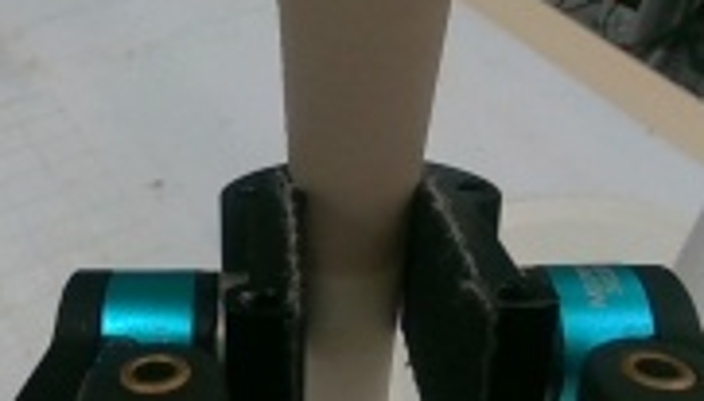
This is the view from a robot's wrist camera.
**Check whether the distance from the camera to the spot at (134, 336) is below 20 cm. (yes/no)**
yes

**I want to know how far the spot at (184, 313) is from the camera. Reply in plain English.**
I'd say 8.0 cm.

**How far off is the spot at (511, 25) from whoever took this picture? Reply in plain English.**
It's roughly 52.6 cm from the lens.

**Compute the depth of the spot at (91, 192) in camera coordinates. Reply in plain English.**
Around 38.9 cm.

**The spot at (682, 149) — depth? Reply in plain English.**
Looks like 44.1 cm.

